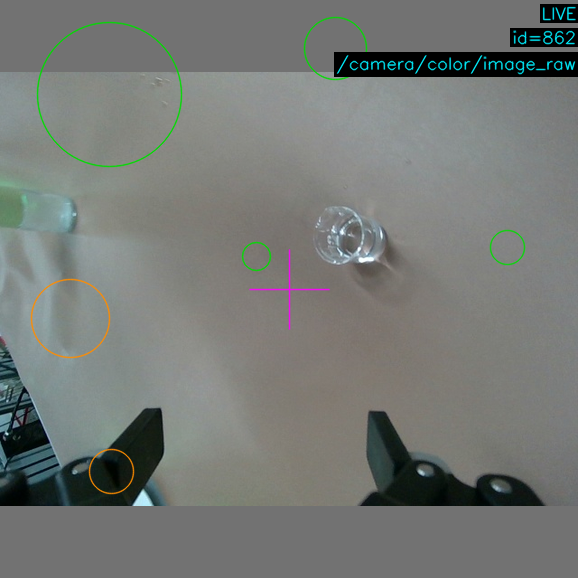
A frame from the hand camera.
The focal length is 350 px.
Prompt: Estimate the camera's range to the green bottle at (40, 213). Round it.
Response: 62 cm

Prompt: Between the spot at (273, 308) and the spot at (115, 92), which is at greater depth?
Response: the spot at (115, 92)

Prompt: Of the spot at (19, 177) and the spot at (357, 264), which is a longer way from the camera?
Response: the spot at (19, 177)

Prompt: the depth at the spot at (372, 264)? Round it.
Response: 34 cm

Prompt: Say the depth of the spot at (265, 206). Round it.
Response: 41 cm

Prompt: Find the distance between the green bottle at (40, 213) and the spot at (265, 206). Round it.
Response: 47 cm

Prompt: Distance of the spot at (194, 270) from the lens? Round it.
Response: 48 cm

